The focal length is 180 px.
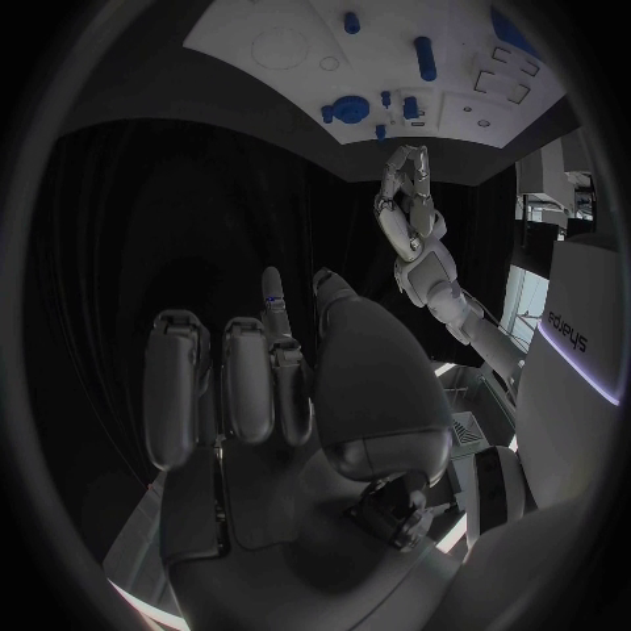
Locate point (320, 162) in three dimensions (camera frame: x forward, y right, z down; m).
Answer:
(0.508, 0.027, -0.409)

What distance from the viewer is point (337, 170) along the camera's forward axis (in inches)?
23.23

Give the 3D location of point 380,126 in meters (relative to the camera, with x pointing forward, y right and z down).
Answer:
(0.260, 0.136, -0.300)

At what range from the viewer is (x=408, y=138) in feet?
0.959

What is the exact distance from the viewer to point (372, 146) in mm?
369

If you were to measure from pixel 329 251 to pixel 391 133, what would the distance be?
651 mm

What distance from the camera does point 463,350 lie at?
1.190 meters

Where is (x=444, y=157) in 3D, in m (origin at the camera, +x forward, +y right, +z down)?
(0.328, 0.364, -0.346)

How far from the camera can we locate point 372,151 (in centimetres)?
40.2

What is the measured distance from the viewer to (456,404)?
6.933 ft

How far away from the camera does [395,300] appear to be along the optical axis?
3.598 ft

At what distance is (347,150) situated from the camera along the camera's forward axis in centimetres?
40.8

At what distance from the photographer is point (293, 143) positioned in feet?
1.195
